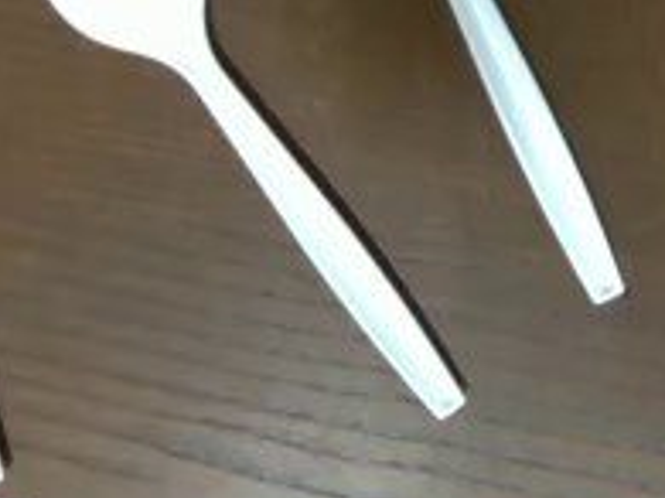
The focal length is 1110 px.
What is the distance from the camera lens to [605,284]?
25.6cm

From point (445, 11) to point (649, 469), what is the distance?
0.12m

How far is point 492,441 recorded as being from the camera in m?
0.26

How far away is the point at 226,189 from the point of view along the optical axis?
265mm

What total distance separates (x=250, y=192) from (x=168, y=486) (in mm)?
72

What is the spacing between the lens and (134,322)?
270 millimetres

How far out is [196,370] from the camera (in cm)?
27.0

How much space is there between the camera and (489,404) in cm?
26.2

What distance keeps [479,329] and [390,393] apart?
0.03 meters

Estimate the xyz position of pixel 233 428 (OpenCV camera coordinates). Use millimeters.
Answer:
(-22, 42, 270)

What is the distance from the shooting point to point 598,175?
0.25 m

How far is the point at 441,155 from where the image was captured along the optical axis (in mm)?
258

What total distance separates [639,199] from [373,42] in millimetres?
72

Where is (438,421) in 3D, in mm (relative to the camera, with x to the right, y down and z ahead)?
(26, 40, 264)

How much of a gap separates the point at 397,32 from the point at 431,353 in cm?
7.5

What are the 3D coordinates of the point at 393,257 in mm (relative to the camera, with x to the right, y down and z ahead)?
(15, 2, 262)

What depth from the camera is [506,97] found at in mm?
254

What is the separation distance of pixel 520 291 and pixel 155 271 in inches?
3.37
